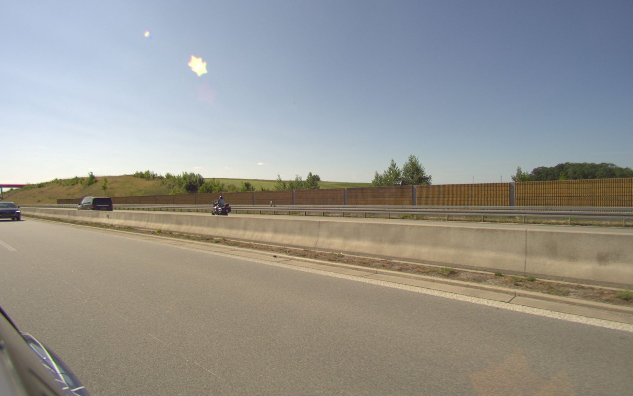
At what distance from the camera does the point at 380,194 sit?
24.9m

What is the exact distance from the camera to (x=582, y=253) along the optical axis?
5.44 metres

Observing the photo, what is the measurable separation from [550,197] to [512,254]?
49.9 feet

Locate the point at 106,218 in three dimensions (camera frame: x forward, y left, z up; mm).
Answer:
(20753, 12906, -1357)

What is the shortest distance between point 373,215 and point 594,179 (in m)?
13.2

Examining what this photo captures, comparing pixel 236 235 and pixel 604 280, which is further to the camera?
pixel 236 235

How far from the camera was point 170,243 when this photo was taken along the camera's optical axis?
11874mm

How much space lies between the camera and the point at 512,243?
20.1 ft

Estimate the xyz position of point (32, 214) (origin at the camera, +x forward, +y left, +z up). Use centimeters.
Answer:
(3695, 3137, -198)

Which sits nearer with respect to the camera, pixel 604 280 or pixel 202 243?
pixel 604 280

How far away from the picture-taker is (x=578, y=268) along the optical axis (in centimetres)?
538

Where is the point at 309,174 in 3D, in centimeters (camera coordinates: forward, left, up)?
(3635, 26, 246)

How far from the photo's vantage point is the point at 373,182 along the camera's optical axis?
101ft

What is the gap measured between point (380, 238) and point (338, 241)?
1.23 metres

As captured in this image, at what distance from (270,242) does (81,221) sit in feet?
67.5

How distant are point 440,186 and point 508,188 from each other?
401cm

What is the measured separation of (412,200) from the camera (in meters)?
23.3

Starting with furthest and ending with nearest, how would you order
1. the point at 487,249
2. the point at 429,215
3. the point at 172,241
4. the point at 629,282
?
the point at 429,215
the point at 172,241
the point at 487,249
the point at 629,282

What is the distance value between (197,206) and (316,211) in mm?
21813

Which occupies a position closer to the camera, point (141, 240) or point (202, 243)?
point (202, 243)

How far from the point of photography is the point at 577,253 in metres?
5.48

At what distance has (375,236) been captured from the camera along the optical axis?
803 centimetres

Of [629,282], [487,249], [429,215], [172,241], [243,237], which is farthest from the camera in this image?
[429,215]
